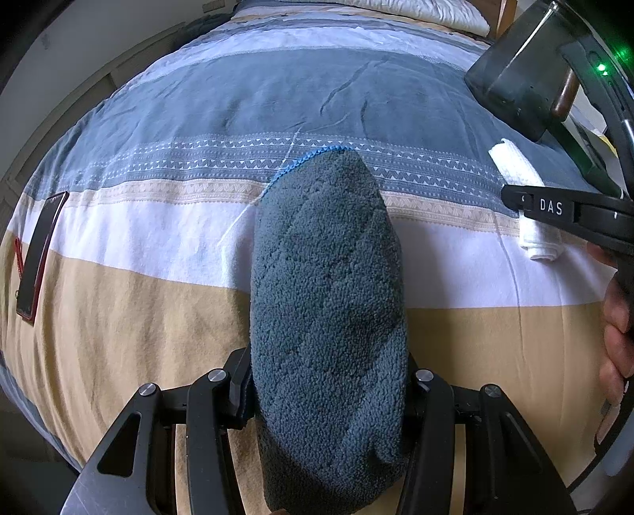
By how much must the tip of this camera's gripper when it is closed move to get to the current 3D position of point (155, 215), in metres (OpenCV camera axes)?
(-0.106, -0.069, 0.003)

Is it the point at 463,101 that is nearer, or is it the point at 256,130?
the point at 256,130

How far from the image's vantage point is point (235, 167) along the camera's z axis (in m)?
0.146

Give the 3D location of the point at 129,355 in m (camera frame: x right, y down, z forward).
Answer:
(-0.103, 0.047, 0.099)

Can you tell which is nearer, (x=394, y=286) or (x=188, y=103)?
(x=394, y=286)

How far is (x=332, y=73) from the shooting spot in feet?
0.678

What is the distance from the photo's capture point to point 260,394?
0.072 metres

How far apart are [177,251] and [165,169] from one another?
3.07 inches

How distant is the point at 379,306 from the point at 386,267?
0.014m

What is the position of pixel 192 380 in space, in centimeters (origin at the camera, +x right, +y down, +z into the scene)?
(-6.0, 5.3, 9.8)

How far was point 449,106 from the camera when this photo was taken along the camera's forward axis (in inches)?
7.21

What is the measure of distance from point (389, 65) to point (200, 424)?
368 millimetres

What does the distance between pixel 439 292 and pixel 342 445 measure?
8.9 cm

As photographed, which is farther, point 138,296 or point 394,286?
point 138,296

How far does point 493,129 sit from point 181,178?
28.7 cm

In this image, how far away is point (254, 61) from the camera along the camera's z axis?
0.234 m

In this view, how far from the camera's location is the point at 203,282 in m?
0.116

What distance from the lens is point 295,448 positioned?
2.40 inches

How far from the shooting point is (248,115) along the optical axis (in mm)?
171

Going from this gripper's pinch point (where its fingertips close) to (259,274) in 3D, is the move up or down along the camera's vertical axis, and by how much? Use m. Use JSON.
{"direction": "up", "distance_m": 0.033}

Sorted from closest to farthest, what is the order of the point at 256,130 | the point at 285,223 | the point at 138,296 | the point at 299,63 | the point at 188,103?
the point at 285,223 < the point at 138,296 < the point at 256,130 < the point at 188,103 < the point at 299,63

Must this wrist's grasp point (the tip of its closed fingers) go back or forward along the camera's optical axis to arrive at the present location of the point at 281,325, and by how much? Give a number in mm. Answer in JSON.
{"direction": "back", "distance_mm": 53}

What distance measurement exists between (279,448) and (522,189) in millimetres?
194

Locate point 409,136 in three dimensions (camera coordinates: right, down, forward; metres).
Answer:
(0.069, -0.100, 0.158)

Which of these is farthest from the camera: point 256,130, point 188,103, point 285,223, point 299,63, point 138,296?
point 299,63

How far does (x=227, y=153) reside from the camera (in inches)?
5.97

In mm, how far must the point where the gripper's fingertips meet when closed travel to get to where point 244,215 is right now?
76
